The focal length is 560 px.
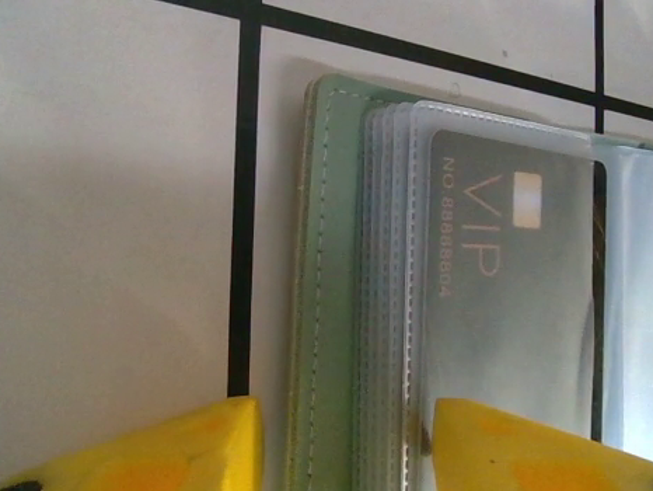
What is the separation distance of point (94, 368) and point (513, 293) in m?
0.076

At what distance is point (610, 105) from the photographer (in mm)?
147

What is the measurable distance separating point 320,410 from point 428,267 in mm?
32

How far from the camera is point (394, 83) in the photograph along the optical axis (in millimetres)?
111

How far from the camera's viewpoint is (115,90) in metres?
0.085

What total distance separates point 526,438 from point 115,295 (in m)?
0.063

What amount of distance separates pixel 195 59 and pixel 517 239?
0.069 m

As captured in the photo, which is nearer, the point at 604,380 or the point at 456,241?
the point at 456,241

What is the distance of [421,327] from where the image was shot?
3.82 inches

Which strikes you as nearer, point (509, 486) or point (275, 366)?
point (509, 486)

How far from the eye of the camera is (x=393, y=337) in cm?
9.7

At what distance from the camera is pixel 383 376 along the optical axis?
97 mm

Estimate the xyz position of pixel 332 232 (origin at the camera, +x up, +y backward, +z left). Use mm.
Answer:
(3, -102, -1)

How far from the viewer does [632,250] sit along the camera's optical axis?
13.4cm

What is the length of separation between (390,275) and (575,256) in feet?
0.156

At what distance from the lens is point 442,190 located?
0.324 ft

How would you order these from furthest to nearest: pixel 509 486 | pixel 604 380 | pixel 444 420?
pixel 604 380 > pixel 444 420 > pixel 509 486

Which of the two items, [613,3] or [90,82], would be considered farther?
[613,3]

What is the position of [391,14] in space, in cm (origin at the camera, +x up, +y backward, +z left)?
(4.7, -11.0, -1.3)

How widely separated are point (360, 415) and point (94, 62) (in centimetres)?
7.3

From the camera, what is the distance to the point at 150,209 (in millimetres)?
88

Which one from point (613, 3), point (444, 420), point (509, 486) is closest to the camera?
point (509, 486)

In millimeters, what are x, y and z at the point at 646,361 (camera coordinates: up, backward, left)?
(-29, -139, -81)
